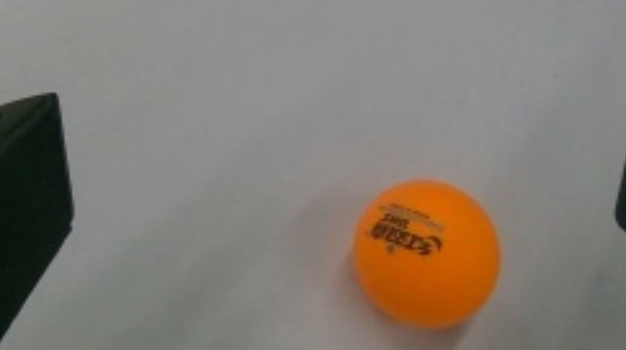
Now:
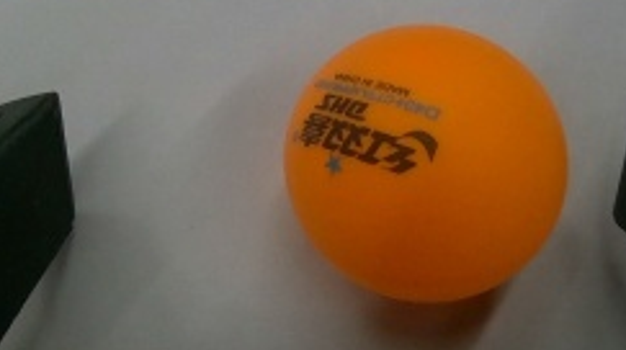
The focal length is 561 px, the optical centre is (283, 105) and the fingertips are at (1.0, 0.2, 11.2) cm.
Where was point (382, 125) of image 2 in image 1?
[417, 231]
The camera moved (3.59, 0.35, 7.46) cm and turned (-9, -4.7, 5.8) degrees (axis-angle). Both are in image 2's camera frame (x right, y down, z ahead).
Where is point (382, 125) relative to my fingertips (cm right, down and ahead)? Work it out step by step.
Match in image 1: (417, 231)
Lens distortion: small
Without the rotation = (417, 231) rotated by (9, 4.7, -5.8) degrees = (471, 126)
Disparity in x = 471 - 382 = 89 px
Pixels from centre = 471 - 283 = 188 px
Depth = (focal length × move right - pixels from centre × move ahead) / disparity = (561 × 3.59 - 188 × 7.46) / 89 = (2013.99 - 1402.48) / 89 = 611.51 / 89 = 6.9 cm
Right of the camera = (x - centre x) × depth / focal length = (382 - 283) × 6.9 / 561 = 1.2 cm
Down from the camera = (y - centre y) × depth / focal length = (125 - 105) × 6.9 / 561 = 0.2 cm
Offset = (right, down, depth) - fingertips = (1.2, 0.2, 6.9) - (1.0, 0.2, 11.2) = (0.2, 0.0, -4.3) cm
If I closed now, would that point be between the fingertips? maybe
